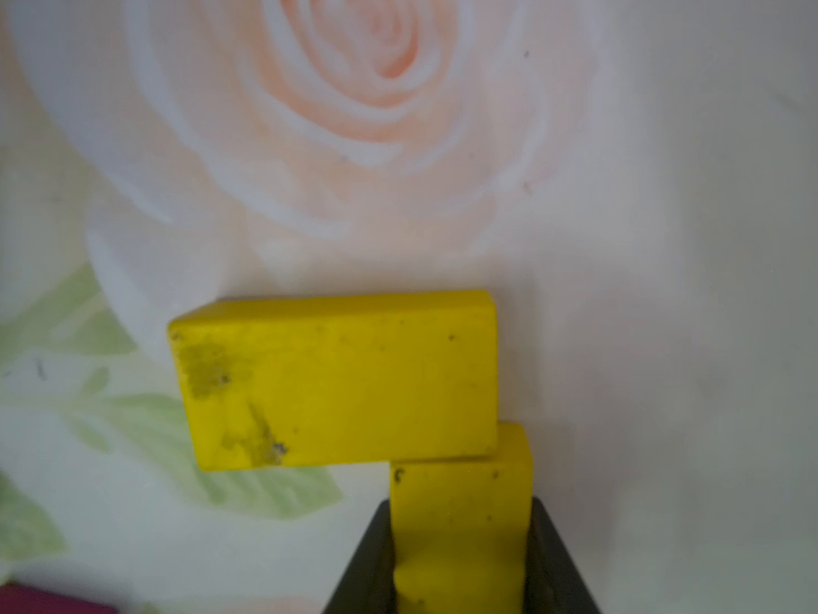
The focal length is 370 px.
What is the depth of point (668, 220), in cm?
8.4
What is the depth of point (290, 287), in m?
0.084
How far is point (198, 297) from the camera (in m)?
0.084
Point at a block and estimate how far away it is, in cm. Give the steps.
Location: (321, 379)
Edge pixels: (181, 388), (496, 370)
Size in pixels = sqrt((496 - 181)^2 + (388 - 370)^2) = 316 px
Physical size ≈ 6.0 cm
Distance = focal length * physical size / size in pixels = 370 * 6.0 / 316 = 7.0 cm
